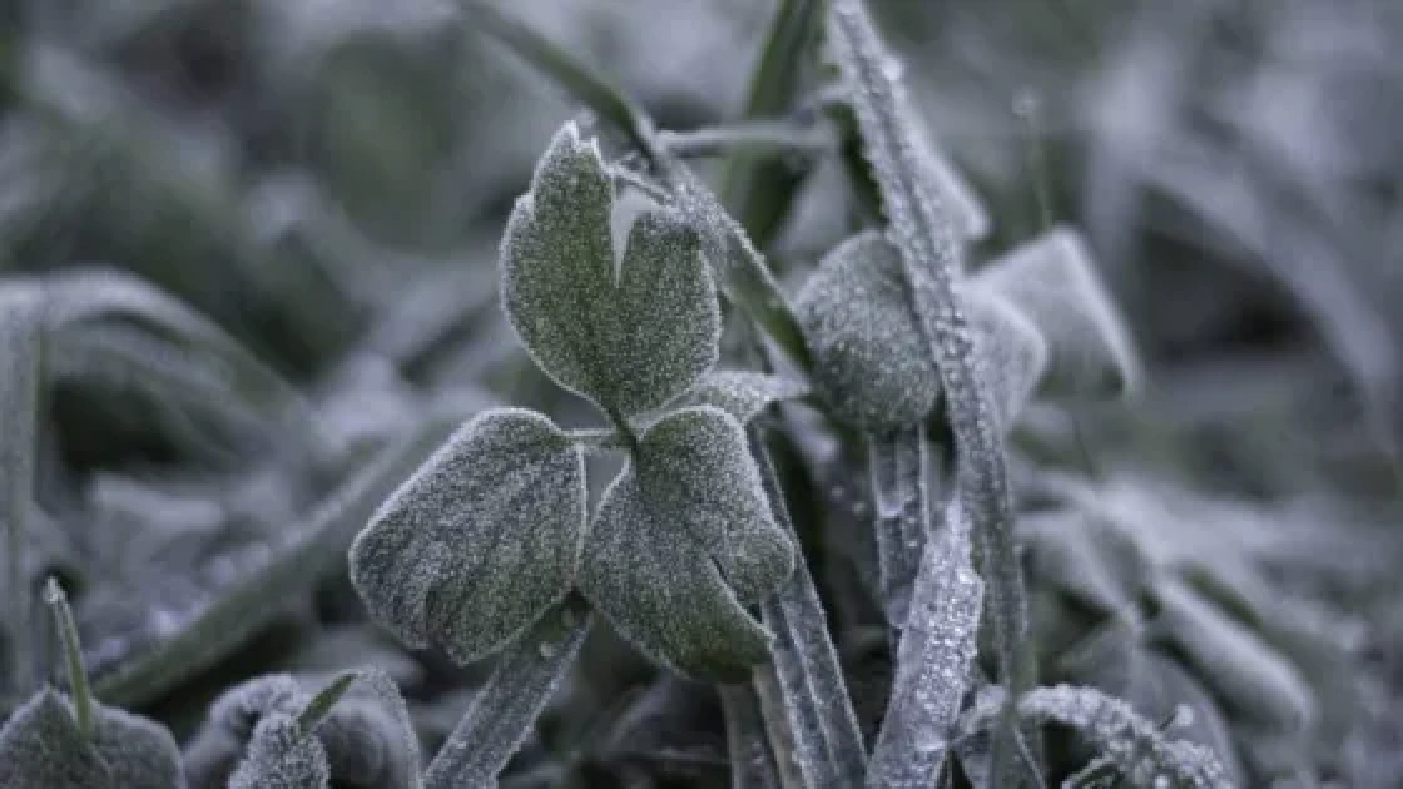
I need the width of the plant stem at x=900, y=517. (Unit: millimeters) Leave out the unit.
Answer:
4
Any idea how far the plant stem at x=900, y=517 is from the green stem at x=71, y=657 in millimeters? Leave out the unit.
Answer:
68
